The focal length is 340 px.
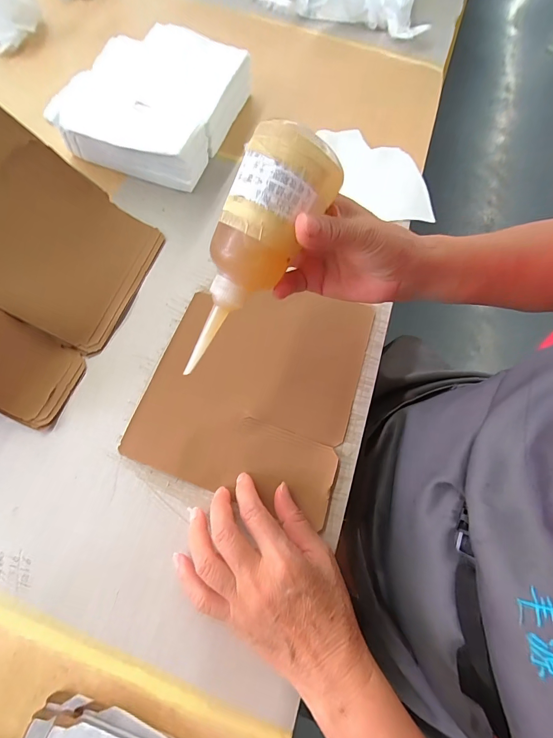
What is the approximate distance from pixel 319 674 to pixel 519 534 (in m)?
0.15

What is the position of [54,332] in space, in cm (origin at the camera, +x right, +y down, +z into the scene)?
(-21.8, -3.5, 31.2)

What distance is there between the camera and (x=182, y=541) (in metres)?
0.28

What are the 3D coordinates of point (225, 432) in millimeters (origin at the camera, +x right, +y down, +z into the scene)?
(-51, 61, 315)

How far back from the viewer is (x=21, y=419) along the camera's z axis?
0.28 metres

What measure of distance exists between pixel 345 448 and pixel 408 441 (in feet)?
0.20

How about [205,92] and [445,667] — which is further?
[205,92]

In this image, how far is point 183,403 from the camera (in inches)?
12.26

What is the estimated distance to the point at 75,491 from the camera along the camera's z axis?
0.901ft

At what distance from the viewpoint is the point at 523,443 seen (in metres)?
0.23

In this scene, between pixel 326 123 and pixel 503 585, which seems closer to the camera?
pixel 503 585

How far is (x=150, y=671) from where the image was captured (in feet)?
0.77

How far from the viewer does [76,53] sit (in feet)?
1.87

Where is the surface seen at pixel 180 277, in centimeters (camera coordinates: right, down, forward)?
(-11.3, -10.4, 38.3)

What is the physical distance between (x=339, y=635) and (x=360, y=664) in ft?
0.07

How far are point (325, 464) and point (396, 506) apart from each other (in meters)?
0.08

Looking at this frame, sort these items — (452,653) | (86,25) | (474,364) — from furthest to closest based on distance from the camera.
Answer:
1. (474,364)
2. (86,25)
3. (452,653)

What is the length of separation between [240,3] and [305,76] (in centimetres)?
17.4

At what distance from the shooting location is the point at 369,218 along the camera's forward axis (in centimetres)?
26.5

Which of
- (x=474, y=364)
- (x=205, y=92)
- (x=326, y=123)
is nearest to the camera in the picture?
(x=205, y=92)

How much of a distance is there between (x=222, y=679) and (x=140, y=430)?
0.663ft

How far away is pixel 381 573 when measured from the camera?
34.9 centimetres

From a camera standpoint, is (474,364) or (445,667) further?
(474,364)
